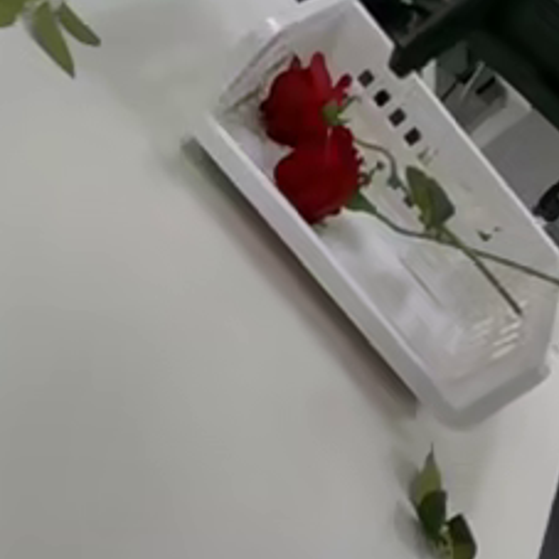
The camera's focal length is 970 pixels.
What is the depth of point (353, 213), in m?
0.937
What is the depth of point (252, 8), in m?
1.045
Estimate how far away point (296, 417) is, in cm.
70.6
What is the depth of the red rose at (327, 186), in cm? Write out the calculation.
Physical size: about 6.6 cm
Edges: (306, 143), (340, 211)
Apparent size = sqrt((340 - 306)^2 + (211 - 143)^2) = 76 px
Depth = focal length * physical size / apparent size = 970 * 6.6 / 76 = 84.2 cm
